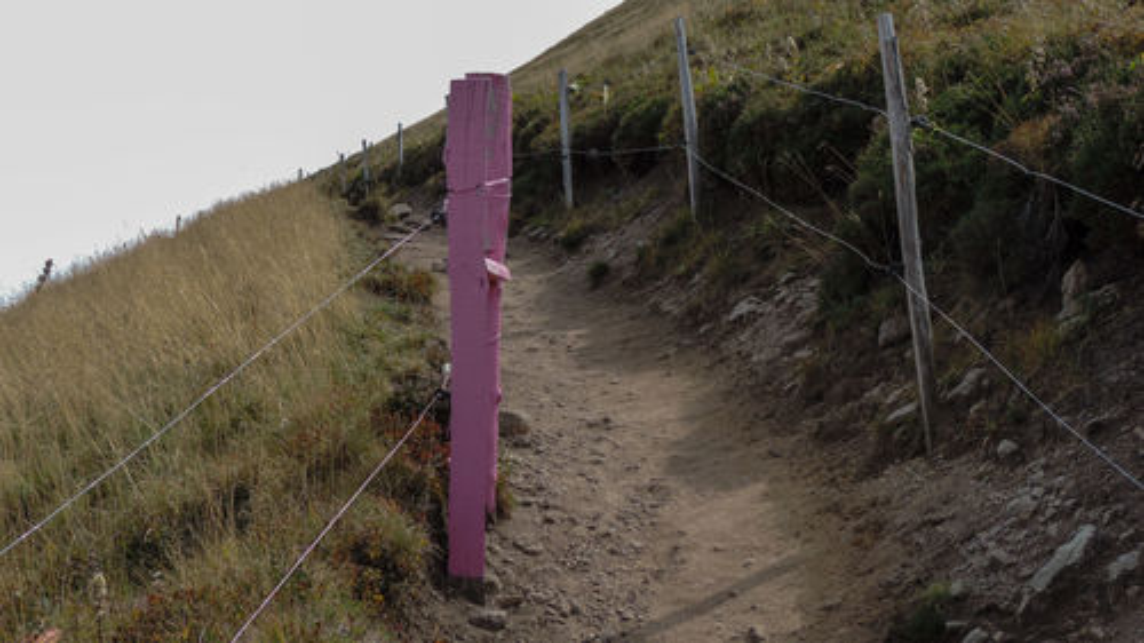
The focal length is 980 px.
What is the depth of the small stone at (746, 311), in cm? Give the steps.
Edges: (724, 317), (767, 304)
True size: about 37.9 cm
Size in pixels = sqrt((767 - 724)^2 + (317 - 304)^2) = 45 px
Depth = focal length * true size / size in pixels = 980 * 37.9 / 45 = 825.4 cm
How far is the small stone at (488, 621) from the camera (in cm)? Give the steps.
Edges: (468, 619), (507, 620)
True size: about 18.6 cm
Size in pixels = sqrt((507 - 468)^2 + (620 - 619)^2) = 39 px
Depth = focal length * true size / size in pixels = 980 * 18.6 / 39 = 467.4 cm
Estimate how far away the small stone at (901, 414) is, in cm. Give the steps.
Edges: (884, 423), (918, 404)
True size: about 22.3 cm
Size in pixels = sqrt((918 - 884)^2 + (423 - 404)^2) = 39 px
Depth = focal length * true size / size in pixels = 980 * 22.3 / 39 = 560.4 cm
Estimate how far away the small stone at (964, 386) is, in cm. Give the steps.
Edges: (949, 401), (985, 369)
True size: about 26.3 cm
Size in pixels = sqrt((985 - 949)^2 + (401 - 369)^2) = 48 px
Depth = focal length * true size / size in pixels = 980 * 26.3 / 48 = 537.0 cm
